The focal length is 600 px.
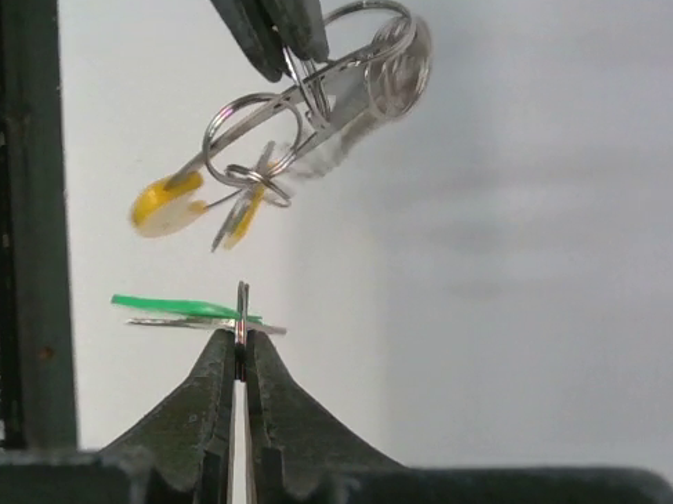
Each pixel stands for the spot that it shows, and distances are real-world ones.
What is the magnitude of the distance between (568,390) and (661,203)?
0.125 metres

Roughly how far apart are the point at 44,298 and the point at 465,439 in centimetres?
25.2

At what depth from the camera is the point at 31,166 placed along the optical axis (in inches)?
11.97

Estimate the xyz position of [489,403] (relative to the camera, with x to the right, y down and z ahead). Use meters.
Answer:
(0.088, 0.089, 0.359)

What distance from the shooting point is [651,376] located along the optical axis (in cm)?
38.5

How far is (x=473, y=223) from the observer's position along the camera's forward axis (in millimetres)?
359

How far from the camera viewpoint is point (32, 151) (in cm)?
30.4

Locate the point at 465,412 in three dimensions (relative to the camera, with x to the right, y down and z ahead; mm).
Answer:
(73, 93, 355)

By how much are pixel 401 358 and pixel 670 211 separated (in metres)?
0.188

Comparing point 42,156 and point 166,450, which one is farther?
point 42,156

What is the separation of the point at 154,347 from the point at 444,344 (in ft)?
0.542

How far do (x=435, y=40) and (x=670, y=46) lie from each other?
14.6cm

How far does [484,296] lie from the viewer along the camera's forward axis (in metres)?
0.360

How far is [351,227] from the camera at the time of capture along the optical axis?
34.1 centimetres

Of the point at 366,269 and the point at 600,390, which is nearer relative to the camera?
the point at 366,269

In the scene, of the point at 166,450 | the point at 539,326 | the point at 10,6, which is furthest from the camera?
the point at 539,326

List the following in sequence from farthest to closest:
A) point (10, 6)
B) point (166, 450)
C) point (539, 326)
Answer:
point (539, 326)
point (10, 6)
point (166, 450)

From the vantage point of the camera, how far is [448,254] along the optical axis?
0.355 meters

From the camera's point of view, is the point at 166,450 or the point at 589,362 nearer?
the point at 166,450

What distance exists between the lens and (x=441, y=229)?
13.94 inches

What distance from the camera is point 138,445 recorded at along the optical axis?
2.95 inches

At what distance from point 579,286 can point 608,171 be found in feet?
0.231

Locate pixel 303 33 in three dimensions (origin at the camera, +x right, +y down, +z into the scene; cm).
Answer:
(-0.6, -3.7, 10.1)
